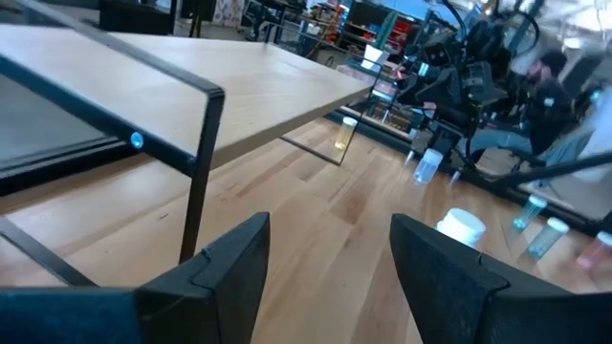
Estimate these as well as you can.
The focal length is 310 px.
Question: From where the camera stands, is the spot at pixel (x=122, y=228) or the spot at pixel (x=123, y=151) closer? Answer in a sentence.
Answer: I'd say the spot at pixel (x=122, y=228).

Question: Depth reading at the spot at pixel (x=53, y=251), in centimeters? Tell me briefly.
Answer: 23.9cm, roughly.

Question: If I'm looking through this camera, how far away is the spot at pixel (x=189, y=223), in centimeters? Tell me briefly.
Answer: 15.1cm, roughly.

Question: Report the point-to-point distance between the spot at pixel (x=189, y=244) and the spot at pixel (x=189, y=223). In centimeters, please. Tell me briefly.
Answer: ~1.3cm

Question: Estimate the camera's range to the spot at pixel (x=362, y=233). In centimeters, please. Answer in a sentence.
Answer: That's 39.6cm.

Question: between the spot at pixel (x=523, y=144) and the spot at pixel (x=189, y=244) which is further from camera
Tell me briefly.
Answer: The spot at pixel (x=523, y=144), by depth.

